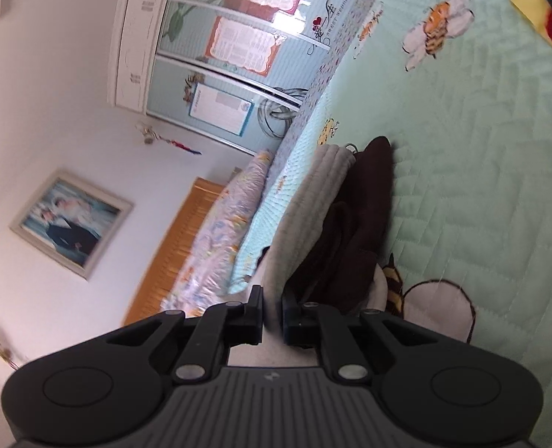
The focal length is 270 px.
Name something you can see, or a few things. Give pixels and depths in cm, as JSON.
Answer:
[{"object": "wooden headboard", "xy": [168, 254], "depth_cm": 180.1}, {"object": "framed portrait", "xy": [70, 222], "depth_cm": 172.8}]

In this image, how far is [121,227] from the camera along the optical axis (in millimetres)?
1918

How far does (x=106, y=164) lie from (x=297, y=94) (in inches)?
74.61

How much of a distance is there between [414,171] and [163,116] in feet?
10.31

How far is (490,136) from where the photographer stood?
0.360ft

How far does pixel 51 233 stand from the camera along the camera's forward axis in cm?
160.4

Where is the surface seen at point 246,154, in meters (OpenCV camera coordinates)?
(-0.322, -0.759, 2.952)

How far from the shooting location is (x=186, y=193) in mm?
2354

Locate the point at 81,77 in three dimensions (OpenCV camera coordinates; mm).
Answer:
(-1918, -1458, 1945)

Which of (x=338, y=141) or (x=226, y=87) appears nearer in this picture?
(x=338, y=141)

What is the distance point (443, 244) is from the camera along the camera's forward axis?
12.7 cm

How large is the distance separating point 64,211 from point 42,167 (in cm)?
60.8

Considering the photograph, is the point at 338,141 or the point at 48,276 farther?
the point at 48,276

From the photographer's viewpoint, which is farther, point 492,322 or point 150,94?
point 150,94

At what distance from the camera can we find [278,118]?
2.59 m

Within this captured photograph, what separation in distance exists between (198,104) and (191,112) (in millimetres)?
129

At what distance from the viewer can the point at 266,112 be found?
256.0 cm

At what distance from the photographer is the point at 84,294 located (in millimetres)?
1528
